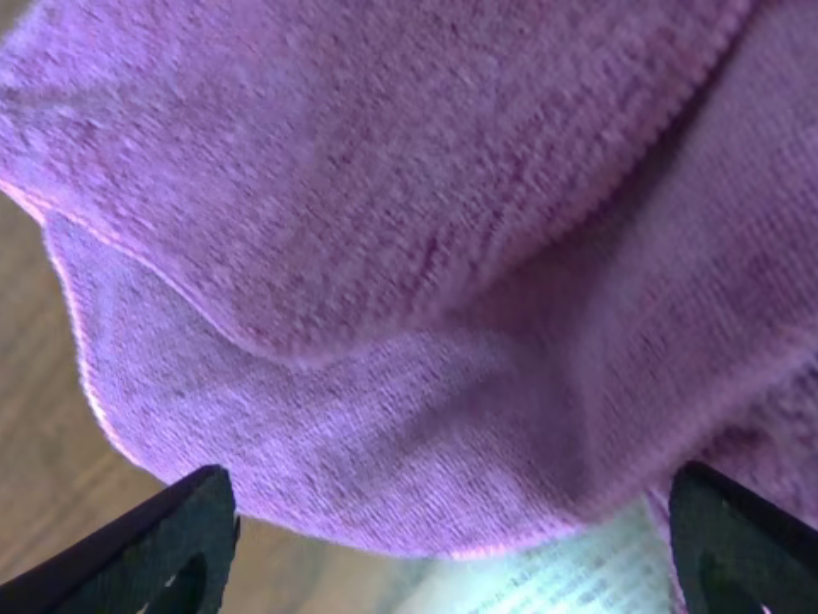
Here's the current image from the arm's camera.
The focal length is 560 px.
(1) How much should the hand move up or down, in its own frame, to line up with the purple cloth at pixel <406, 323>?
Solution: Up: 0.021 m.
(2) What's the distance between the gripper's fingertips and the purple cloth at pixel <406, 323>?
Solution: About 0.037 m.
